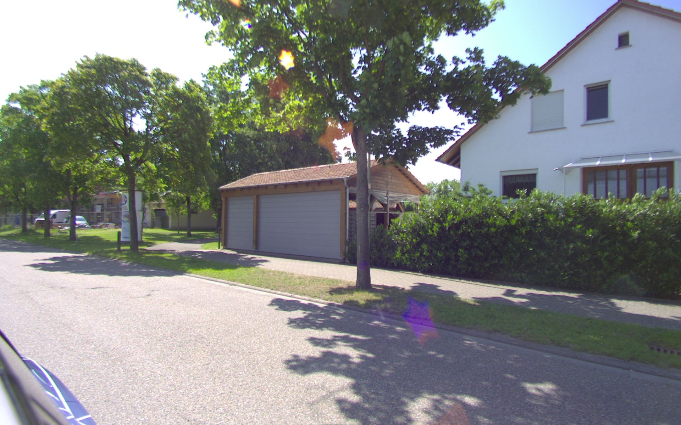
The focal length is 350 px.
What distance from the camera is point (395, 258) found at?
36.7 feet

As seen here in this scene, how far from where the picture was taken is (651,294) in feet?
24.1

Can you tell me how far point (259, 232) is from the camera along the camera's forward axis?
16.8 metres

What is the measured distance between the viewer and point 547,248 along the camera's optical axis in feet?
28.4

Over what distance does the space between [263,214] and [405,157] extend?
995cm

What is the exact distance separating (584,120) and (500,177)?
3.20 m

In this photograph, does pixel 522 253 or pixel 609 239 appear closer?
pixel 609 239

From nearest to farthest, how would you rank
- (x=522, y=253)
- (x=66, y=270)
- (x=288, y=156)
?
(x=522, y=253) < (x=66, y=270) < (x=288, y=156)

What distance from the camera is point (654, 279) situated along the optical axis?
23.8 ft

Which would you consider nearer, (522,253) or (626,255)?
(626,255)

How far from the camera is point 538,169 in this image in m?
12.9

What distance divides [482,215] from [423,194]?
843 centimetres

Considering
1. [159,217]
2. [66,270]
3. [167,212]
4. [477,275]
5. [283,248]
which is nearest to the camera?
[477,275]

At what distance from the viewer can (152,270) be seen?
11.7m

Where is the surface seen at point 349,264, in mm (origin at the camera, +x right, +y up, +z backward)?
(530, -1887, -12924)

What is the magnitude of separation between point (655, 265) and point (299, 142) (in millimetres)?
29756

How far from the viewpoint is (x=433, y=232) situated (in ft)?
34.0

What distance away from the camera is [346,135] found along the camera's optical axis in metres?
7.67

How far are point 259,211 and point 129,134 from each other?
720 cm

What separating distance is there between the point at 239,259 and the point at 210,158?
5.89 metres

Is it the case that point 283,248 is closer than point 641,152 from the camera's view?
No

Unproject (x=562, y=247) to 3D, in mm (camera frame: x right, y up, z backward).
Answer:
(5352, -836, -8337)

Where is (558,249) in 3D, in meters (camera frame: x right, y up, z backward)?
(5.24, -0.89, -8.32)
